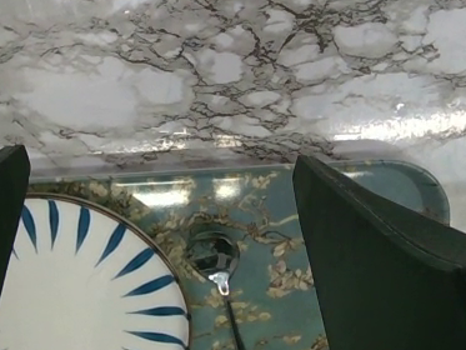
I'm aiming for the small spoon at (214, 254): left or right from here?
That's right.
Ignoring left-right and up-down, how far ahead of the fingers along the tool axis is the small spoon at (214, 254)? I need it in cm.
5.0 cm ahead.
